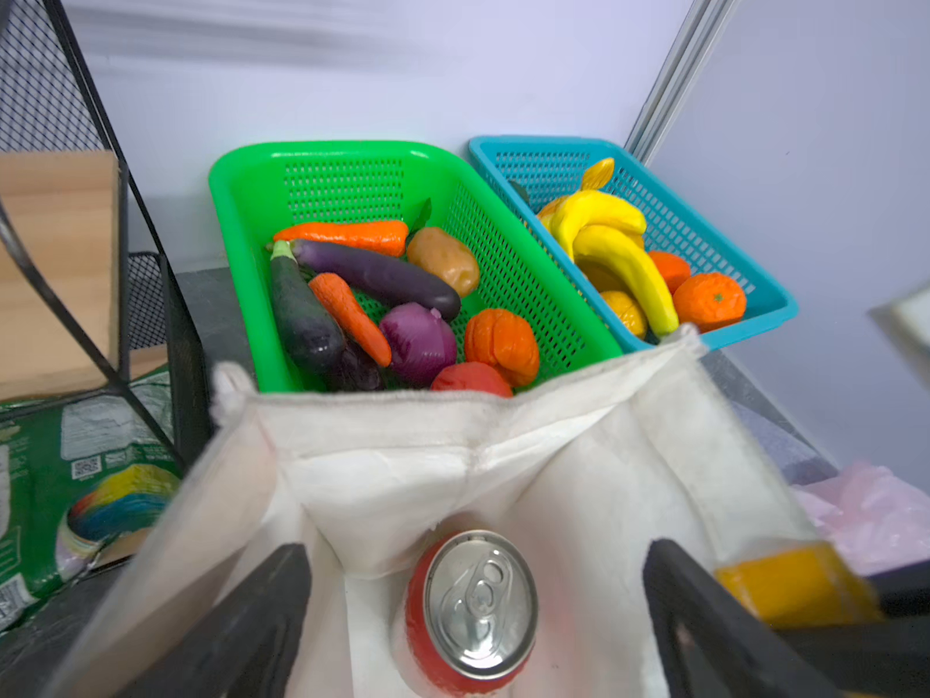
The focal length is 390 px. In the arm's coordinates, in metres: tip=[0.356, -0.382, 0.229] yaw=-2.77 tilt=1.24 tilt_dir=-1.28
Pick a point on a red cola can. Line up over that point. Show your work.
Red cola can: pixel (468, 614)
Where the gripper would land: (405, 653)
Gap right in the image ~ 0.024 m
Gap up in the image ~ 0.011 m
Image right, in the arm's axes = (cos(yaw), sin(yaw)) = (cos(-2.77), sin(-2.77)) = (-0.932, -0.363)
Image up, in the arm's axes = (-sin(yaw), cos(yaw)) = (0.363, -0.932)
Move = gap right * image right + gap up * image up = 0.024 * (-0.932, -0.363) + 0.011 * (0.363, -0.932) = (-0.018, -0.019) m
Goal = tip + move = (0.356, -0.382) + (-0.018, -0.019) = (0.338, -0.401) m
Distance to move = sqrt((-0.018)**2 + (-0.019)**2) = 0.026 m
Lined up before the move (within 0.02 m)? 0.026 >= 0.02, so no
